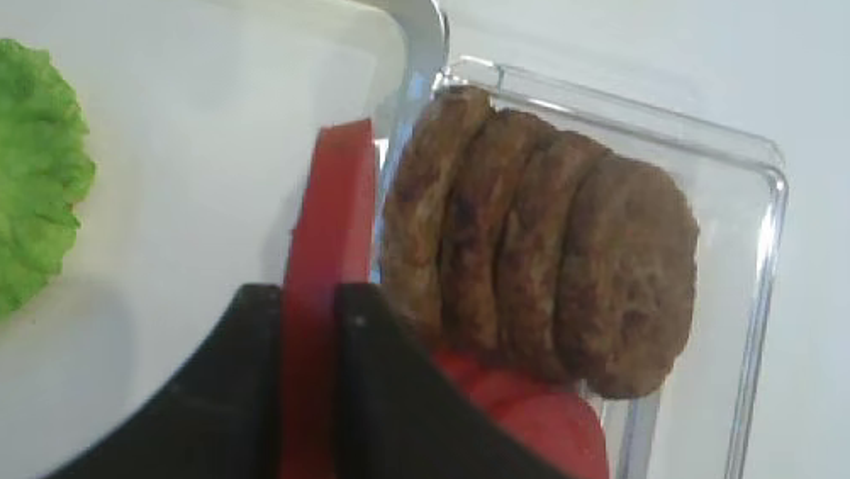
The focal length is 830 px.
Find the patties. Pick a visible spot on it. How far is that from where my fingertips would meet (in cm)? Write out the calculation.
Where the fingertips would meet: pixel (308, 346), depth ≈ 12.2 cm
Patties: pixel (536, 255), depth ≈ 27.8 cm
Ahead = object depth − fingertip depth = 27.8 − 12.2 = 15.6 cm
Right of the fingertips ≈ 7.6 cm
Down from the fingertips ≈ 0.1 cm
Distance = √(ahead² + right² + down²) = √(15.6² + 7.6² + 0.1²) = 17.4 cm
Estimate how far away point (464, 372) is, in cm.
29.4
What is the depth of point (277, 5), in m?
0.346
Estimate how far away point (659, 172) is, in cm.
31.3
